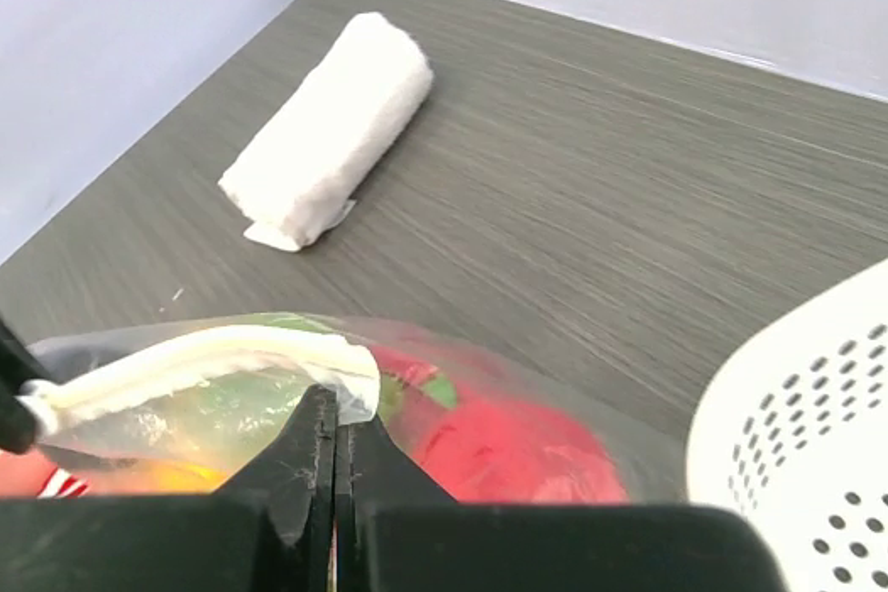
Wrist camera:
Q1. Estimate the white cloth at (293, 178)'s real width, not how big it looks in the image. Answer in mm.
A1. 78

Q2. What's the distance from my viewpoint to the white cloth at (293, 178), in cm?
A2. 46.4

